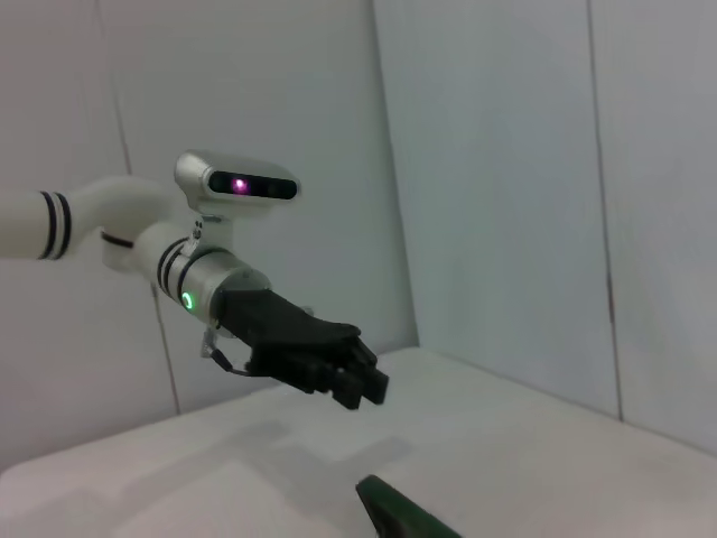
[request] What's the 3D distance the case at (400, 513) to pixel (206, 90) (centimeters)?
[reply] roughly 64.8 cm
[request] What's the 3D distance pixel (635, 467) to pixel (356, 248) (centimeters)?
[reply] roughly 54.4 cm
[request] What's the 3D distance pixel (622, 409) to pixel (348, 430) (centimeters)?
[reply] roughly 31.0 cm
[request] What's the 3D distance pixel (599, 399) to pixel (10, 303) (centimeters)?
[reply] roughly 70.6 cm
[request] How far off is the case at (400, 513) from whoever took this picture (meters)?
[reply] About 0.464 m.
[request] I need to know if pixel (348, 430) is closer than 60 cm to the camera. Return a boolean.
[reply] False
